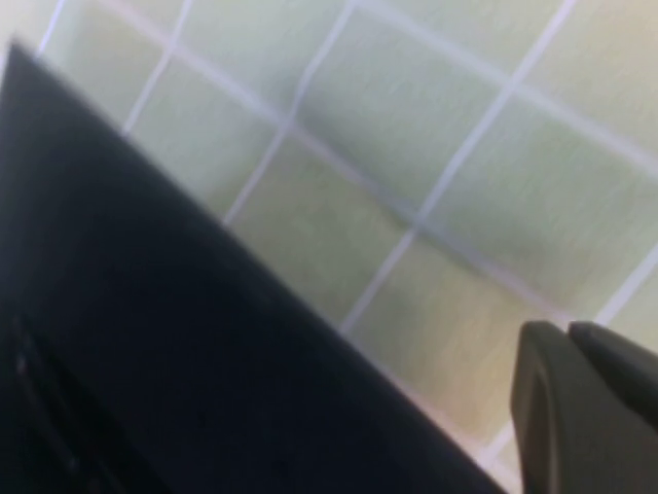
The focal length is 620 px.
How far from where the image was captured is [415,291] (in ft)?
0.541

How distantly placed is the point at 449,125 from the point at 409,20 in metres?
0.031

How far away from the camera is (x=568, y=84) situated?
0.151m

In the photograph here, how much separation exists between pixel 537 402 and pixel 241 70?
0.441 ft

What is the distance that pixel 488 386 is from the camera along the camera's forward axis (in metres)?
0.157

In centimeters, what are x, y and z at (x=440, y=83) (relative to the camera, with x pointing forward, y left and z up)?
(16.3, -2.9, 4.6)

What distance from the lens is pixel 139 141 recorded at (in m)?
0.202

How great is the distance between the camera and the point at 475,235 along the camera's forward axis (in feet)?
0.522

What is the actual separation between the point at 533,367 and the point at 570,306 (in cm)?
5.6

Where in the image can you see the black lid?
(154, 340)

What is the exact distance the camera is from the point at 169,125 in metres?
0.196

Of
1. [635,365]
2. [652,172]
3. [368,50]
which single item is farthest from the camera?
[368,50]

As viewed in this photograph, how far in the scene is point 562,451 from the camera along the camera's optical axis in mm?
75

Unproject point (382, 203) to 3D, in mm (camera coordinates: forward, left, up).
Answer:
(169, -15, 15)

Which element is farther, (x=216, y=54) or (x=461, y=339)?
(x=216, y=54)

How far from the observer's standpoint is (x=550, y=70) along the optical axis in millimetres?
152

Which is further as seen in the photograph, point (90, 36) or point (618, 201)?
point (90, 36)

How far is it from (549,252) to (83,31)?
164mm
